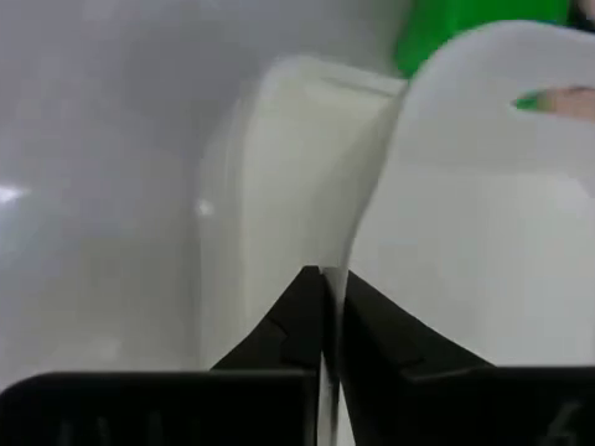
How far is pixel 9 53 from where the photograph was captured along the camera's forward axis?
205 mm

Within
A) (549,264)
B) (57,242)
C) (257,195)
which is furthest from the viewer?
(257,195)

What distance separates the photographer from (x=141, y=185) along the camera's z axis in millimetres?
241

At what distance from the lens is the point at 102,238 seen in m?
0.228

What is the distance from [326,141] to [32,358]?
229 millimetres

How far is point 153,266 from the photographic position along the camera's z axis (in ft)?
0.799

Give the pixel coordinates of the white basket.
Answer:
(351,248)

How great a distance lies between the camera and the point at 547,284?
0.186 meters

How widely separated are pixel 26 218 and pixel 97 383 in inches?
8.40

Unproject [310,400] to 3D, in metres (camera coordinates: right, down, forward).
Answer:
(0.001, 0.016, 0.036)

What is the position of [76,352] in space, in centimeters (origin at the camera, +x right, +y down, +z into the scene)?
(-12.1, 7.1, 21.9)

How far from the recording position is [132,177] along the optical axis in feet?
0.782

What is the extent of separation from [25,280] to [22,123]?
82 mm

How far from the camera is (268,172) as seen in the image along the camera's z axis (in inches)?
11.30

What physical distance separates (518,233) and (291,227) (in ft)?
0.490

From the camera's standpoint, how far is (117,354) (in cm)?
23.1

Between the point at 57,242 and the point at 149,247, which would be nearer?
the point at 57,242

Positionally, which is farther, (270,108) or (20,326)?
(270,108)
